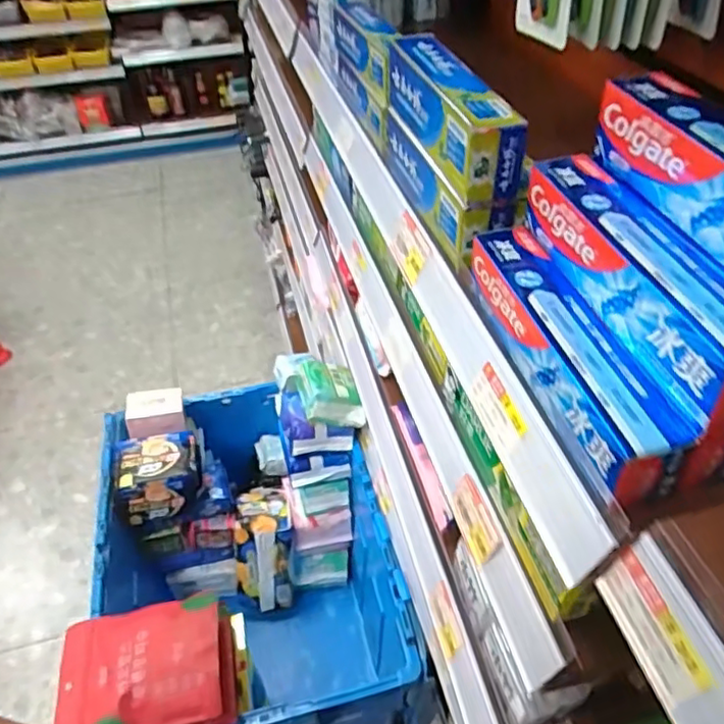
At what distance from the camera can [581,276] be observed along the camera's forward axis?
37.7 centimetres

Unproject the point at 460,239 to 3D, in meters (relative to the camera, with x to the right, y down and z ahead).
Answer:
(0.073, -0.090, 0.475)

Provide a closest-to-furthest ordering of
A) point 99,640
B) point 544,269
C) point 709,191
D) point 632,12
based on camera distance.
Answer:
point 709,191, point 544,269, point 632,12, point 99,640

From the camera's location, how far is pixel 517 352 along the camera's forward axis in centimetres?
39.4

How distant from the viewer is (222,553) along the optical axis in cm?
115.3

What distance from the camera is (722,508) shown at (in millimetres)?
347

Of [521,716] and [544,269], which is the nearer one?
[544,269]

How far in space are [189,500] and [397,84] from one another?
73.0cm

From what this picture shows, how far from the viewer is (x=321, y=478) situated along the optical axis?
1.080 metres

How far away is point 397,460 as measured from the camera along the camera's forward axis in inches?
37.91

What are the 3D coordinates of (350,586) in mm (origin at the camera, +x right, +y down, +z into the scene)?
(-21, 423, 1187)

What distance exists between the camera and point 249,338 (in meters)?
2.593

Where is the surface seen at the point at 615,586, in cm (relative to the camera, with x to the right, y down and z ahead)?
(12.1, 10.7, 29.4)

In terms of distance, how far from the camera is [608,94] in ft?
1.279

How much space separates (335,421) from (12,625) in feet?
4.161

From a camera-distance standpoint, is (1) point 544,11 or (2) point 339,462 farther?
(2) point 339,462

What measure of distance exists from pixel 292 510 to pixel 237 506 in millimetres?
96

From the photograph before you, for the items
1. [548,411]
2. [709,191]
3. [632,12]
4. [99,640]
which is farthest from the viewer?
[99,640]

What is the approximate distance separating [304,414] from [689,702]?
0.817 meters

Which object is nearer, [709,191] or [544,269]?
[709,191]

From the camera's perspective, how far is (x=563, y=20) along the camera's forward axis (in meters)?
0.497

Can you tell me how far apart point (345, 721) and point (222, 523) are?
0.402m

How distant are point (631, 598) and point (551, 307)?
0.169 meters
